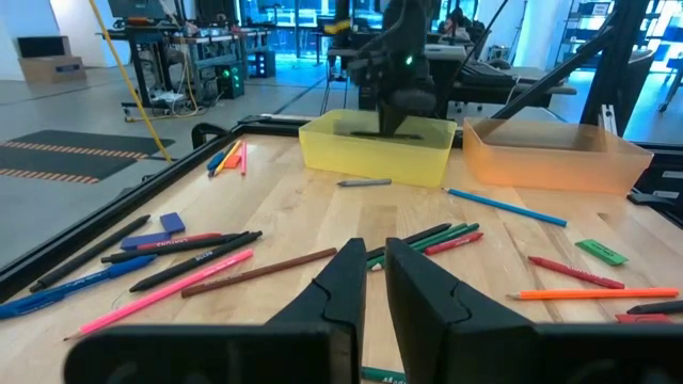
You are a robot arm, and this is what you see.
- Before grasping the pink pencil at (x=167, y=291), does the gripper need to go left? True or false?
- True
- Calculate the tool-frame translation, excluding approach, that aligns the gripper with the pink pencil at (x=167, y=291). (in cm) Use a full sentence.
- The sideways and vertical offset from the gripper's axis to the pink pencil at (x=167, y=291) is 17.7 centimeters left and 13.9 centimeters down.
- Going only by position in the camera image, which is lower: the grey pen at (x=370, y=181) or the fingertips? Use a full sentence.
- The fingertips are lower in the camera image.
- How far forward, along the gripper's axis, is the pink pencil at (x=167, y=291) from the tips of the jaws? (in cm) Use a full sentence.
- Projected onto the approach axis, the distance from the fingertips to the pink pencil at (x=167, y=291) comes to 17.5 centimeters.
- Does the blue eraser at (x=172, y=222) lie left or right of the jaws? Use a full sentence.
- With the gripper as reference, the blue eraser at (x=172, y=222) sits to the left.
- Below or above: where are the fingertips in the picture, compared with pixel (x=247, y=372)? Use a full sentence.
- The fingertips appear above pixel (x=247, y=372) in the picture.
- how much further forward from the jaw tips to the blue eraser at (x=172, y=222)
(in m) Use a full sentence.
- Depth-wise, along the approach, the blue eraser at (x=172, y=222) lies in front of the fingers by 0.292 meters.
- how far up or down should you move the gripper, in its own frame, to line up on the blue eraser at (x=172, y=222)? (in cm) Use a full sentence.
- In the tool frame, the vertical correction needed to align with the blue eraser at (x=172, y=222) is 12.1 centimeters down.
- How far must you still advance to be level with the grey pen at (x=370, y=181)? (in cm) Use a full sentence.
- Counting only the direction the gripper points, the grey pen at (x=370, y=181) is ahead of the jaw tips by 43.1 centimeters.
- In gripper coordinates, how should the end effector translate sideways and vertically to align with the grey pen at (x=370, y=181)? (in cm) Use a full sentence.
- Aligning the claw with the grey pen at (x=370, y=181) in the gripper frame takes 3.1 centimeters right and 11.2 centimeters down.
